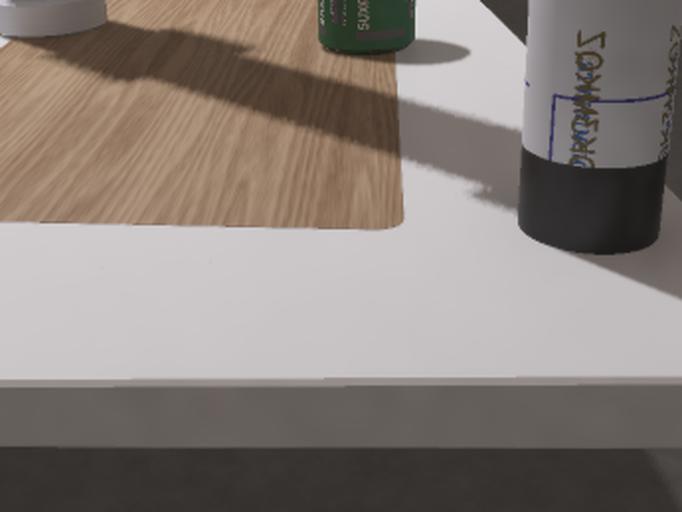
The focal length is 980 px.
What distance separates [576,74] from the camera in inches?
16.52

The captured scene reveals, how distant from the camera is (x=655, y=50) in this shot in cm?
41.5

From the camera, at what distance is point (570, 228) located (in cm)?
44.9

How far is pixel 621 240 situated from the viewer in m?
0.45
